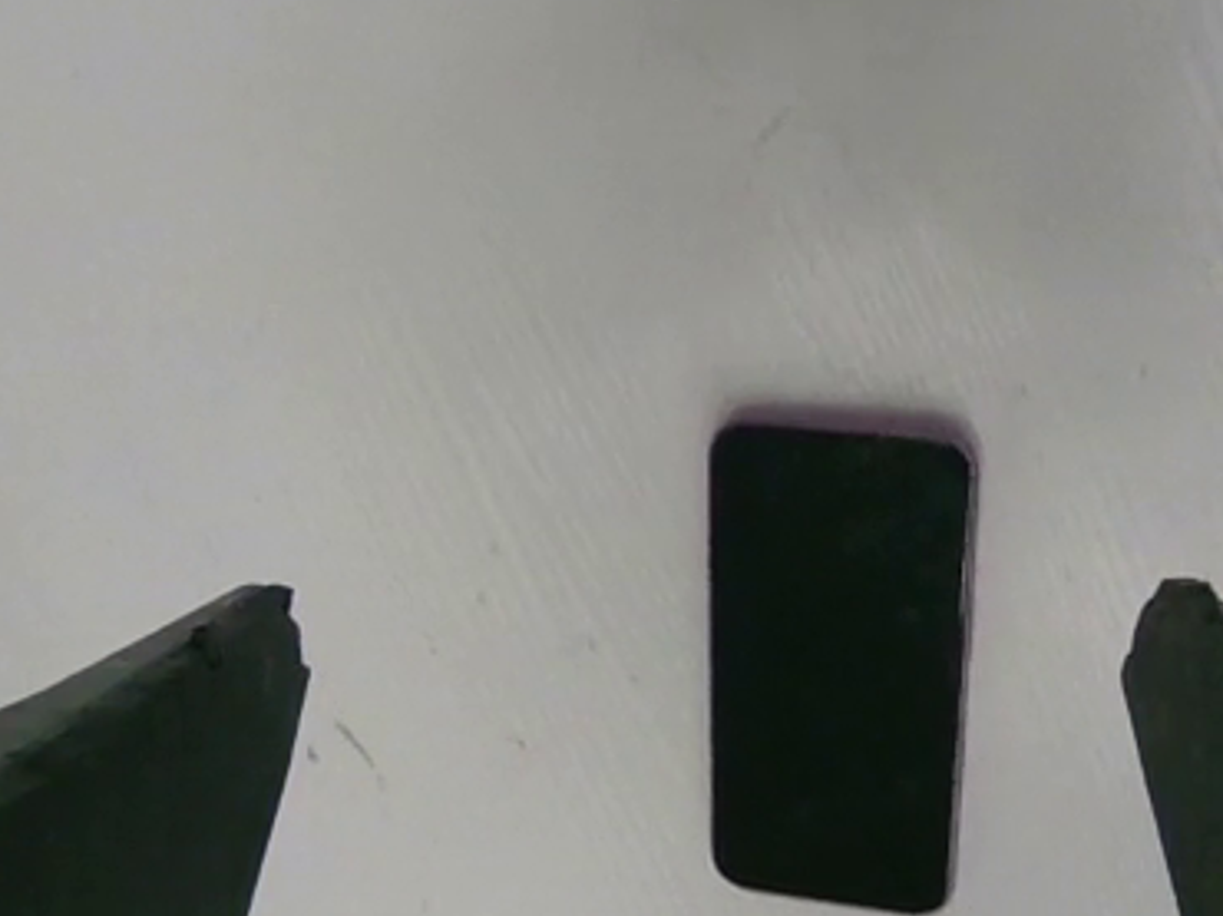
Does the phone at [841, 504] measure wider than 0.13m? Yes or no? no
which way would the phone have to go, left or right, to be in the middle of the frame horizontally? left
